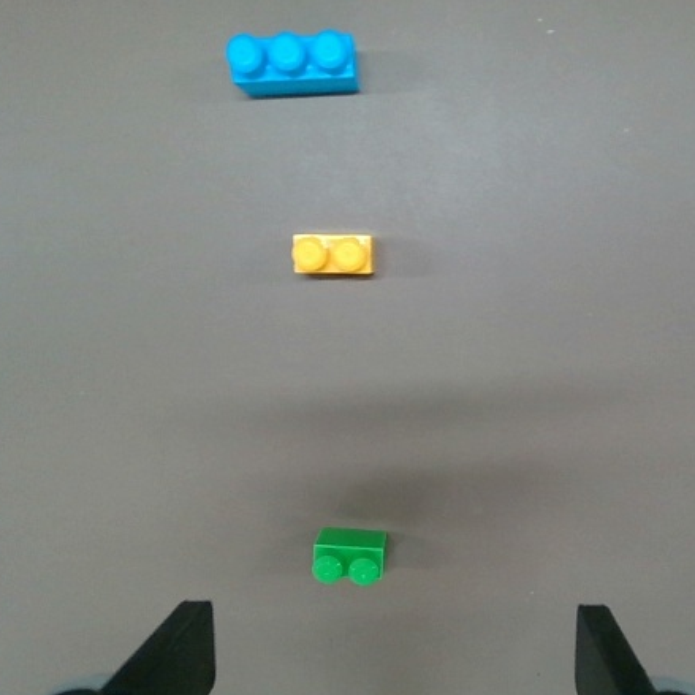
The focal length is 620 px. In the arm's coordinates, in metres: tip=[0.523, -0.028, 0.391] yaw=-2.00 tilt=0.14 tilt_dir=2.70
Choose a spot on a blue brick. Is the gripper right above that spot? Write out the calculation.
Blue brick: at (282, 65)
Spot straight below the gripper: (426, 354)
Offset right in the image ~ -0.103 m
Offset up in the image ~ 0.230 m
Image right, in the arm's axes = (cos(yaw), sin(yaw)) = (cos(-2.00), sin(-2.00)) = (-0.416, -0.909)
Image up, in the arm's axes = (-sin(yaw), cos(yaw)) = (0.909, -0.416)
Move = offset right * image right + offset up * image up = -0.103 * (-0.416, -0.909) + 0.230 * (0.909, -0.416) = (0.252, -0.002) m
New position = tip + move = (0.523, -0.028) + (0.252, -0.002) = (0.775, -0.030) m
Length of the move = sqrt(0.252**2 + (-0.002)**2) = 0.252 m
Lined up (within 0.02 m)? 0.252 >= 0.02, so no
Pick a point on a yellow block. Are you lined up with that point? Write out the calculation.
Yellow block: at (317, 252)
Spot straight below the gripper: (426, 354)
Offset right in the image ~ -0.085 m
Offset up in the image ~ 0.092 m
Image right, in the arm's axes = (cos(yaw), sin(yaw)) = (cos(-2.00), sin(-2.00)) = (-0.416, -0.909)
Image up, in the arm's axes = (-sin(yaw), cos(yaw)) = (0.909, -0.416)
Move = offset right * image right + offset up * image up = -0.085 * (-0.416, -0.909) + 0.092 * (0.909, -0.416) = (0.119, 0.039) m
New position = tip + move = (0.523, -0.028) + (0.119, 0.039) = (0.642, 0.011) m
Length of the move = sqrt(0.119**2 + 0.039**2) = 0.125 m
Lined up (within 0.02 m)? 0.125 >= 0.02, so no
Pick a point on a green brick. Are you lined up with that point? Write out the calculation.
Green brick: at (353, 553)
Spot straight below the gripper: (426, 354)
Offset right in the image ~ -0.067 m
Offset up in the image ~ -0.170 m
Image right, in the arm's axes = (cos(yaw), sin(yaw)) = (cos(-2.00), sin(-2.00)) = (-0.416, -0.909)
Image up, in the arm's axes = (-sin(yaw), cos(yaw)) = (0.909, -0.416)
Move = offset right * image right + offset up * image up = -0.067 * (-0.416, -0.909) + (-0.170) * (0.909, -0.416) = (-0.127, 0.132) m
New position = tip + move = (0.523, -0.028) + (-0.127, 0.132) = (0.396, 0.104) m
Length of the move = sqrt((-0.127)**2 + 0.132**2) = 0.183 m
Lined up (within 0.02 m)? 0.183 >= 0.02, so no
